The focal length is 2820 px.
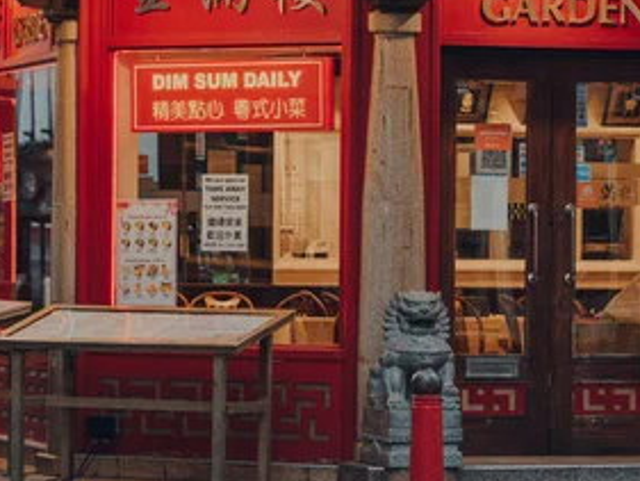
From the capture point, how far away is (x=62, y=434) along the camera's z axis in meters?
18.3

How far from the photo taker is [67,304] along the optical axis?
19211mm

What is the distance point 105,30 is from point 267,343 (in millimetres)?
2825

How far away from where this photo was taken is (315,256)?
18.8 meters

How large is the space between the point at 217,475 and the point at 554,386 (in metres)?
2.93

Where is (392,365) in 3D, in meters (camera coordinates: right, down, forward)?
(0.46, 0.79, 17.86)

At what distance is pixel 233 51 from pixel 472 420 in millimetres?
2970

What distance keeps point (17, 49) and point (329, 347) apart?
4.21 meters

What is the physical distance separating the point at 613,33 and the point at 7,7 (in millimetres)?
5148

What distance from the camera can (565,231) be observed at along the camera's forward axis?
1919 cm

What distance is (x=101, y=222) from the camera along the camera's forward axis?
1939 cm

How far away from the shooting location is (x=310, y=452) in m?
18.6

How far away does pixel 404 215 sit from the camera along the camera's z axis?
18165mm

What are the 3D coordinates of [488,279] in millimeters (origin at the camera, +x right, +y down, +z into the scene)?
(1142, 263, 19124)

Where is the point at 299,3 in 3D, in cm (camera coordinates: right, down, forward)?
(-14, -158, 1878)

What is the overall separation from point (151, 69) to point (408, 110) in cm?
208

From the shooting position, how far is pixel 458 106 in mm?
19041

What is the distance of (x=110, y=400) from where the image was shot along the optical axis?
17.7 m
